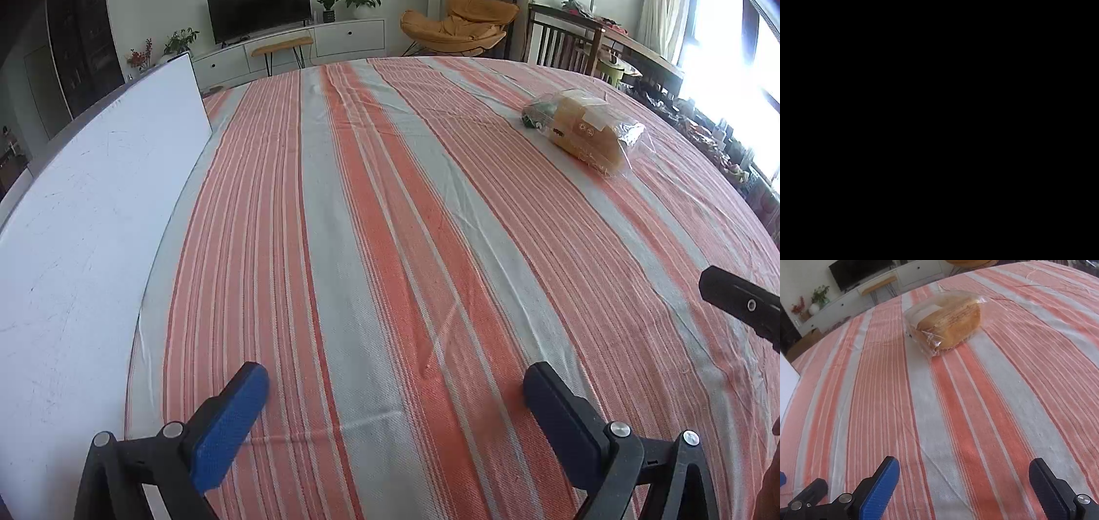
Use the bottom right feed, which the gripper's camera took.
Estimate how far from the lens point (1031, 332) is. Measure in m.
Looks like 0.210 metres.
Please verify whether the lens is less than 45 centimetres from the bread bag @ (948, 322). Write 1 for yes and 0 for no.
1
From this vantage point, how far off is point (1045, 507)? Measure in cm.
I'd estimate 7.3 centimetres.
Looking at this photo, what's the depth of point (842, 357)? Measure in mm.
Approximately 338 millimetres.
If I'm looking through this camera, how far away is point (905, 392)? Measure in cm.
Looks like 20.4 centimetres.
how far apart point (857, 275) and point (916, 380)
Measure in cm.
They're about 288.3 centimetres apart.
